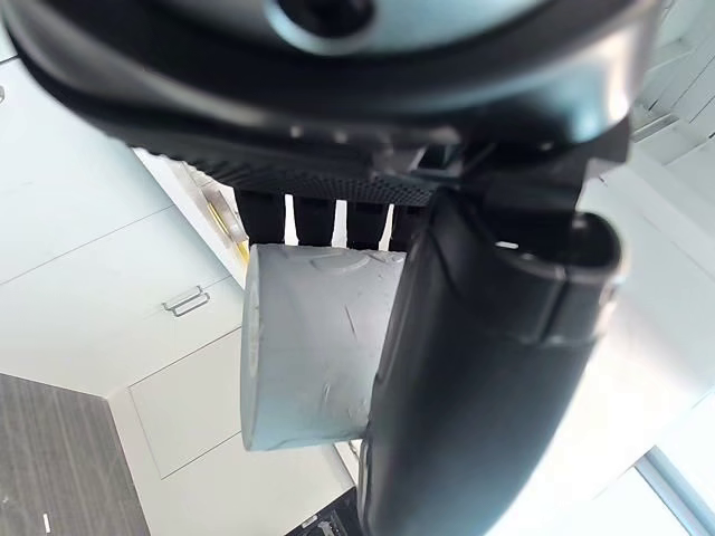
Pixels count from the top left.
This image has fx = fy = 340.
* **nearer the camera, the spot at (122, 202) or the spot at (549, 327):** the spot at (549, 327)
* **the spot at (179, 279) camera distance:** 1.145 m
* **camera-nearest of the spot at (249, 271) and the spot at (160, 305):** the spot at (249, 271)
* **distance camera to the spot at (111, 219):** 0.863 m
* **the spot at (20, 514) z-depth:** 0.838 m
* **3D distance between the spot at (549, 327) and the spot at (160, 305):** 1.377 m
